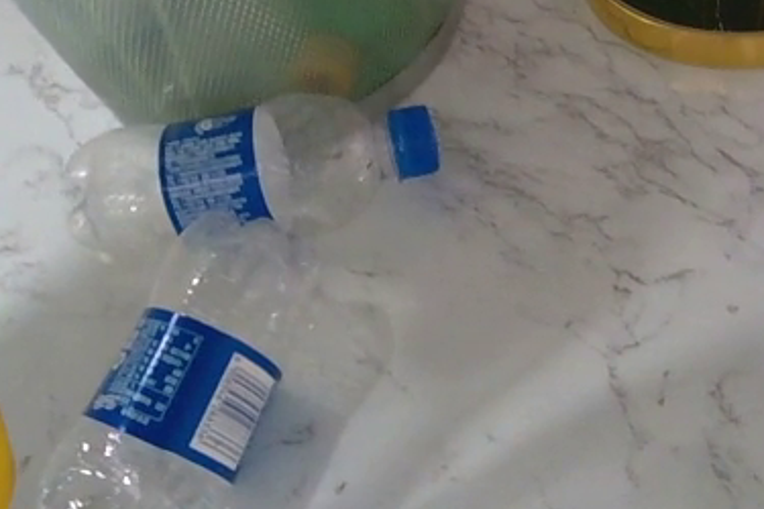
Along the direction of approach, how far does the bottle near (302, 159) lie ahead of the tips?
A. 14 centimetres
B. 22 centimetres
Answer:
B. 22 centimetres
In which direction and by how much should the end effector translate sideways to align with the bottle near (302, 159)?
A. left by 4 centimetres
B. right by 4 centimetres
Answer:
A. left by 4 centimetres
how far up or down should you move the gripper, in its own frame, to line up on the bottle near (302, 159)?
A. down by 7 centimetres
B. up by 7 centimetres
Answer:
A. down by 7 centimetres
